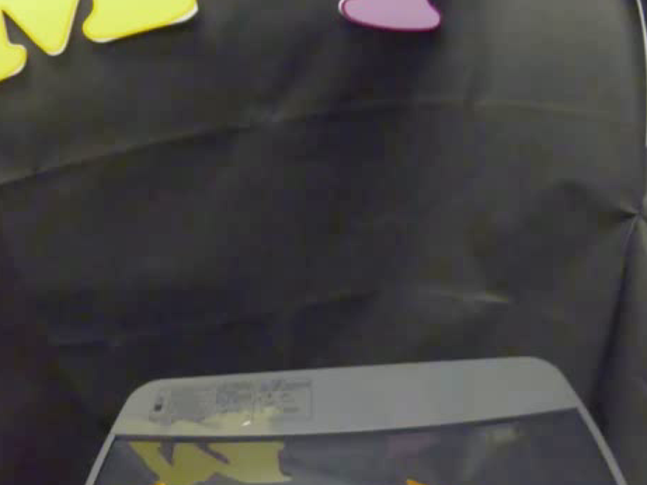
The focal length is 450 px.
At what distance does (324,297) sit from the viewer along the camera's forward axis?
66.2 centimetres

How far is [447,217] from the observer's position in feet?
2.03

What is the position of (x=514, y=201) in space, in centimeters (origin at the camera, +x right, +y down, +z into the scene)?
(26.5, -7.5, 59.3)

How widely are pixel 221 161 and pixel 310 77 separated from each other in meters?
0.17

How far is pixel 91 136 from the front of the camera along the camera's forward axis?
1.741ft

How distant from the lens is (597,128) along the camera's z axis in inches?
20.85

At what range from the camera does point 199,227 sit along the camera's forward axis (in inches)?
23.70

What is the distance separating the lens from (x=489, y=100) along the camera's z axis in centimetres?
55.2

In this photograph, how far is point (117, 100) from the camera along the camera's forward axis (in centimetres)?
51.6

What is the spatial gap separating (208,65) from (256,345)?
474 mm

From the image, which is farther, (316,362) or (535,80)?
(316,362)

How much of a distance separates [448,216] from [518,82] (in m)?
0.25

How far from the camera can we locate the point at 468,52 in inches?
20.90

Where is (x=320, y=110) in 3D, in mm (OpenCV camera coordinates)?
(-2, -197, 560)

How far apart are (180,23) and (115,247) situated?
0.36 m

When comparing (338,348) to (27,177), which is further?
(338,348)

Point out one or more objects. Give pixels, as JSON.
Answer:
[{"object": "washing machine", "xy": [354, 467]}]
